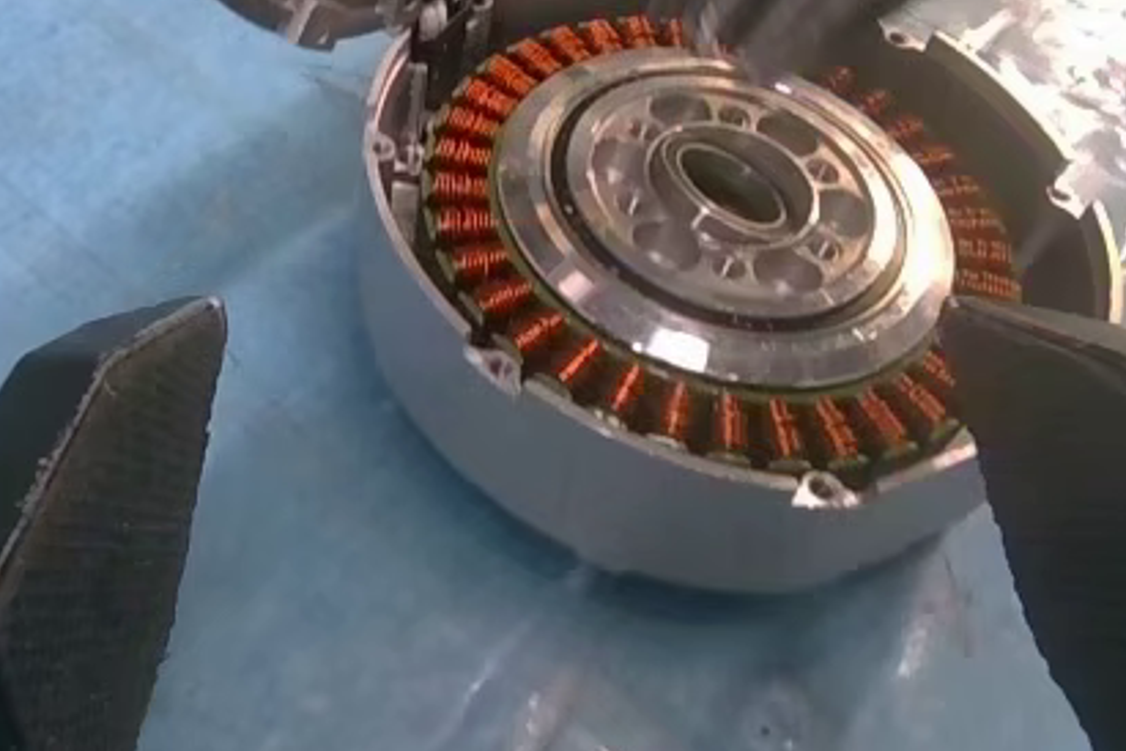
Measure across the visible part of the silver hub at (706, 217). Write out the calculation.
Physical size ~ 5.7 cm
Edge pixels: (494, 166), (952, 277)
Size in pixels = sqrt((952 - 494)**2 + (277 - 166)**2) = 471 px
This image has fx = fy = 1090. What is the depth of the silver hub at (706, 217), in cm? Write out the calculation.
Distance = focal length * physical size / size in pixels = 1090 * 5.7 / 471 = 13.2 cm
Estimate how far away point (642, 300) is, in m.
0.124
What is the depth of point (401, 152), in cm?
13.8
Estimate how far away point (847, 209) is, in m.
0.136
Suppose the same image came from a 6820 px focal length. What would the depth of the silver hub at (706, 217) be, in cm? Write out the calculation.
Distance = focal length * physical size / size in pixels = 6820 * 5.7 / 471 = 82.5 cm
